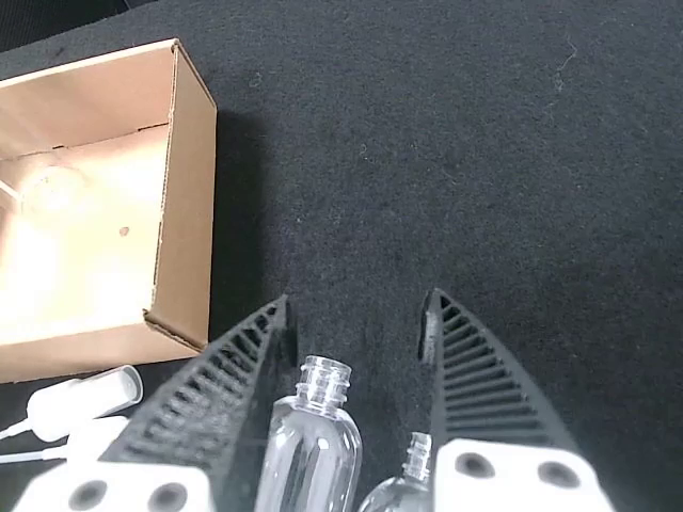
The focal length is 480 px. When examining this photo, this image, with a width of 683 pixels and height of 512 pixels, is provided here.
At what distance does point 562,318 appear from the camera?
0.656 ft

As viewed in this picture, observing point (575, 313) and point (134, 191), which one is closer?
point (575, 313)

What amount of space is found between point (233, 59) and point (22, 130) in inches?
5.30

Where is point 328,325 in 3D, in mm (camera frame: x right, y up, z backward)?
(-3, -34, -220)

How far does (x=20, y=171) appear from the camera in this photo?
12.12 inches

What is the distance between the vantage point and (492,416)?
0.092 m

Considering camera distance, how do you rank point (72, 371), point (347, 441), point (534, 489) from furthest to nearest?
point (72, 371), point (347, 441), point (534, 489)

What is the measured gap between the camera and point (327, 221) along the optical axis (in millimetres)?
245

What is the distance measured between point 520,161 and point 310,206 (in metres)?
0.106

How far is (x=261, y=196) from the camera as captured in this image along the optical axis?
261 millimetres

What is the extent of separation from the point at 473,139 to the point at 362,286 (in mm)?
97

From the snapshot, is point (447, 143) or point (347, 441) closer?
point (347, 441)

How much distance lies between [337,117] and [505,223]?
111 millimetres

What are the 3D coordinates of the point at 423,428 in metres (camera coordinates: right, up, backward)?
(0.035, -0.070, -0.192)

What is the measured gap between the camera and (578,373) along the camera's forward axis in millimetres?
188

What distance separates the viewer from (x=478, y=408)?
94mm

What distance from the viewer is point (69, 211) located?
28.5 centimetres

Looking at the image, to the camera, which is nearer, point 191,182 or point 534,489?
point 534,489

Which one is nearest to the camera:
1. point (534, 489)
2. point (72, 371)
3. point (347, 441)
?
point (534, 489)

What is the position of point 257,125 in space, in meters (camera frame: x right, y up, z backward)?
(-0.046, 0.075, -0.285)

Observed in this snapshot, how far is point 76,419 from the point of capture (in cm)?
21.4

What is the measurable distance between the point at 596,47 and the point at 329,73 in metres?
0.146

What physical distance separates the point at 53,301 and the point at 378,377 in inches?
7.05
